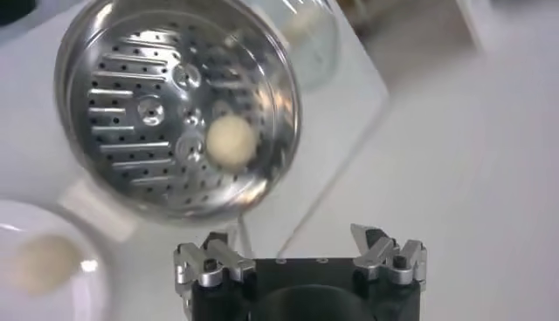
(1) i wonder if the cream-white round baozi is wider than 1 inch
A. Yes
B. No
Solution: A
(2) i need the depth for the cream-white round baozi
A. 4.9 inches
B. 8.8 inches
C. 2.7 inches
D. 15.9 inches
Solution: D
